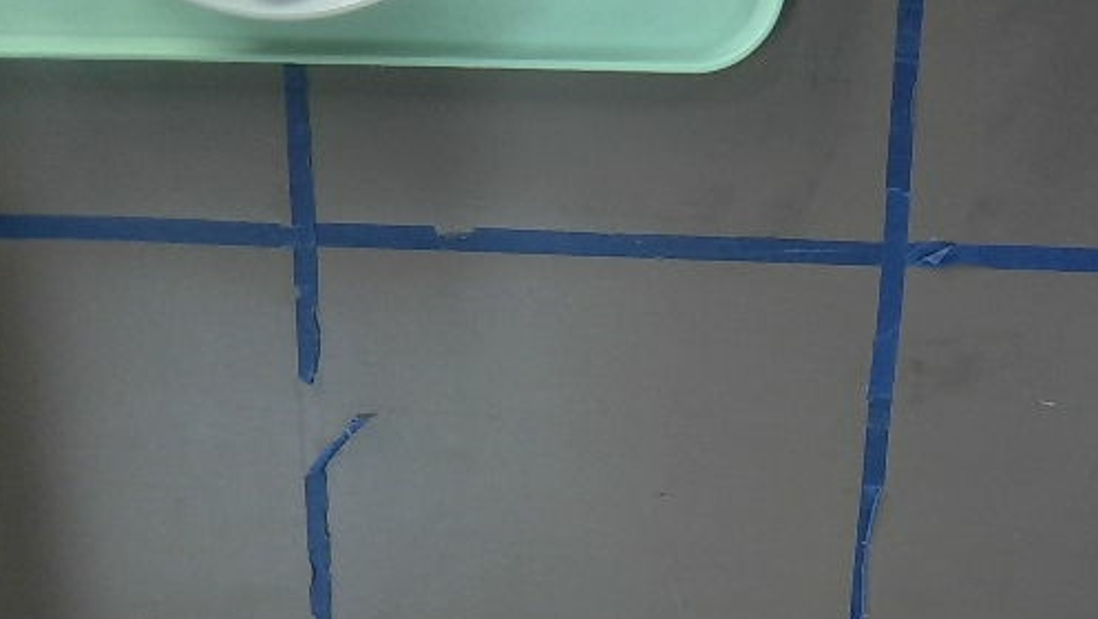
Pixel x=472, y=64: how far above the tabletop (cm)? It's 1.6 cm up.
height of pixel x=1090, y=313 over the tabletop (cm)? Its height is 0.0 cm.
